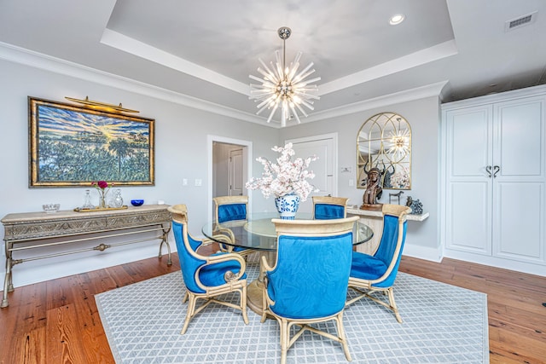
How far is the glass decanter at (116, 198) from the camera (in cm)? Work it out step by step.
Edges: (116, 188), (116, 207)
Actual size: about 25.9 cm
Size in the image = 207 - 188 = 19 px
Focal length: about 230 px
Depth = focal length * actual size / size in the image = 230 * 25.9 / 19 = 313.5 cm
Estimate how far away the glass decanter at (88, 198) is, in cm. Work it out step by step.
Edges: (90, 189), (87, 208)
Actual size: about 25.0 cm
Size in the image = sqrt((90 - 87)^2 + (208 - 189)^2) = 19 px
Depth = focal length * actual size / size in the image = 230 * 25.0 / 19 = 302.6 cm
